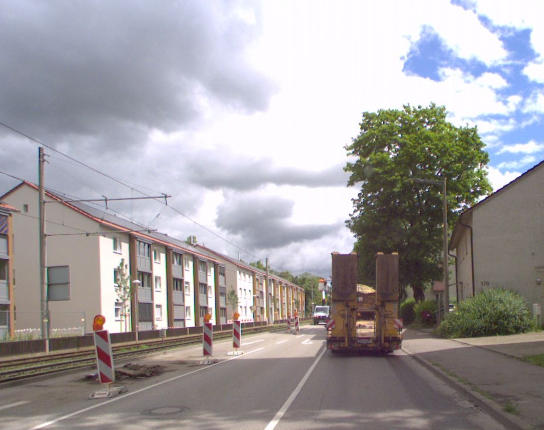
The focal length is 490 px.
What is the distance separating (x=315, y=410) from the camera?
7229mm

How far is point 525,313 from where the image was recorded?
20.8 metres

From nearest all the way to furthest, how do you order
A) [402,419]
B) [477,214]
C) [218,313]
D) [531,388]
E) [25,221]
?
[402,419], [531,388], [477,214], [25,221], [218,313]

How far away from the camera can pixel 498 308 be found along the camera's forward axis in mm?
20524

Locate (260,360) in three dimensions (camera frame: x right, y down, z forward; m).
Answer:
(-0.31, 4.64, 15.50)

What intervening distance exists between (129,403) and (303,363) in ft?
21.3

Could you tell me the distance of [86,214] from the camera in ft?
129

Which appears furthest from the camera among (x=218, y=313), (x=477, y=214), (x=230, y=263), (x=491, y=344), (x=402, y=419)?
(x=230, y=263)

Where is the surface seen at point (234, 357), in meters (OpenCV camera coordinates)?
(-1.26, 4.96, 17.01)

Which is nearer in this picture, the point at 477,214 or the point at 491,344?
the point at 491,344

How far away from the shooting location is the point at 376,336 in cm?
1531

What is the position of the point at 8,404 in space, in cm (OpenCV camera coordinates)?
(-466, 339, 908)

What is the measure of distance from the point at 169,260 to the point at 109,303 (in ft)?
35.7

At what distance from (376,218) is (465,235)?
9.64 m

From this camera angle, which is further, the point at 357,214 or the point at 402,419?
the point at 357,214

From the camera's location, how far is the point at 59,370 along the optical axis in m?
14.5

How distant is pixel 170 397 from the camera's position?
9075 mm

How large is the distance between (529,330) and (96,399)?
1882cm

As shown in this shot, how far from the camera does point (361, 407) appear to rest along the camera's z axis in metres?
7.26

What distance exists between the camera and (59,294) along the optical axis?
26.4 m

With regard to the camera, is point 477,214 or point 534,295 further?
point 477,214

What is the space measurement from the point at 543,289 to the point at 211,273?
4500cm

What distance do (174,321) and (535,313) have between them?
35586mm
